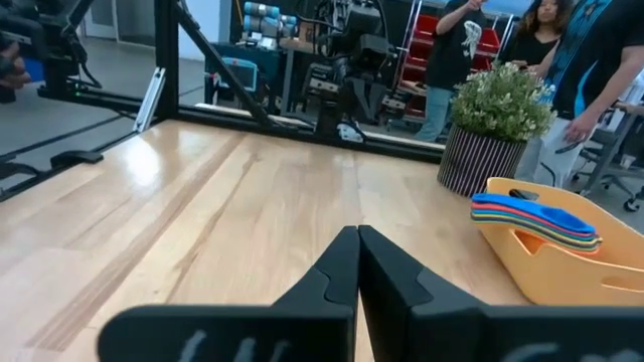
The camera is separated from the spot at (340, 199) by 51 centimetres.
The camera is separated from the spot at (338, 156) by 69 centimetres.
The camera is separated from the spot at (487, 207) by 41 centimetres.
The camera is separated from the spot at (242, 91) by 70 centimetres.
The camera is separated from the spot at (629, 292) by 31 centimetres.
